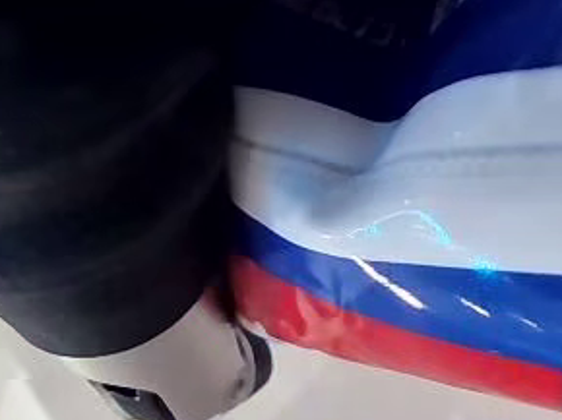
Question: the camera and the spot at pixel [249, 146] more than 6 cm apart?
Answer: yes

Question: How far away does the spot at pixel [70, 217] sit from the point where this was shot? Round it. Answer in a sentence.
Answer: Along the camera's viewing axis, the spot at pixel [70, 217] is 7 cm out.

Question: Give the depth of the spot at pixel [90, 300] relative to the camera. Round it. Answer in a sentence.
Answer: Looking through the camera, the spot at pixel [90, 300] is about 8 cm away.

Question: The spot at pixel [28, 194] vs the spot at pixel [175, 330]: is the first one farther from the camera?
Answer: no

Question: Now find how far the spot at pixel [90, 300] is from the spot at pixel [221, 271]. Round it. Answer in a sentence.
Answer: The distance of the spot at pixel [221, 271] from the spot at pixel [90, 300] is about 2 cm.

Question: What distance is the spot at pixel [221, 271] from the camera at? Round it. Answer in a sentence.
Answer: The camera sees the spot at pixel [221, 271] at a depth of 9 cm.

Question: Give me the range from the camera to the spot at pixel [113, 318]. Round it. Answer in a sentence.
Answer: The spot at pixel [113, 318] is at a depth of 8 cm.

